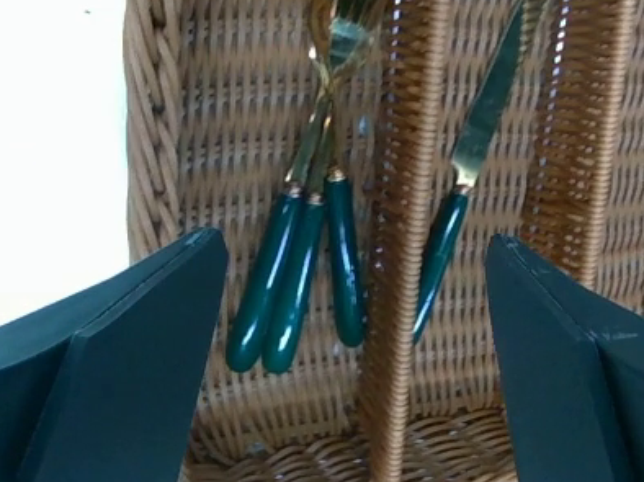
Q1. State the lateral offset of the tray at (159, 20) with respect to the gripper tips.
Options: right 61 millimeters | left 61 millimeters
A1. left 61 millimeters

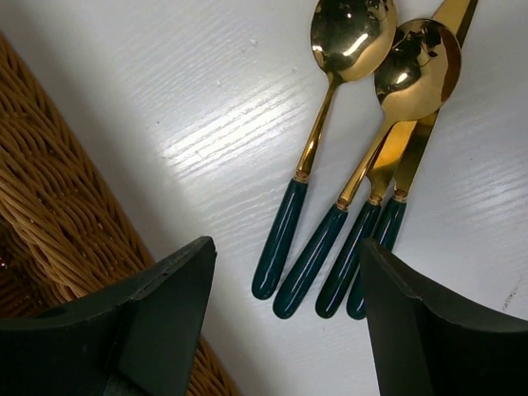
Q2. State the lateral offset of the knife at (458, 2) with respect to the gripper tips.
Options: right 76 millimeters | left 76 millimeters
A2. right 76 millimeters

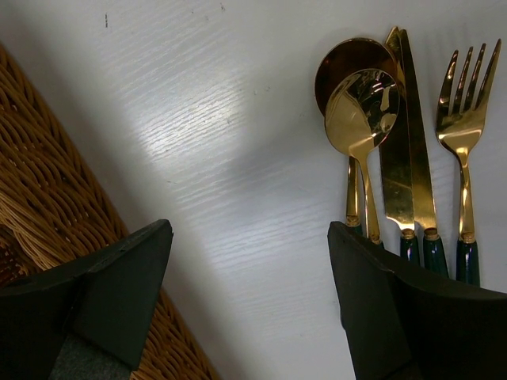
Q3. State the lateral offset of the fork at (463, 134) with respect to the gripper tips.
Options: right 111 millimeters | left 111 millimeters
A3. right 111 millimeters

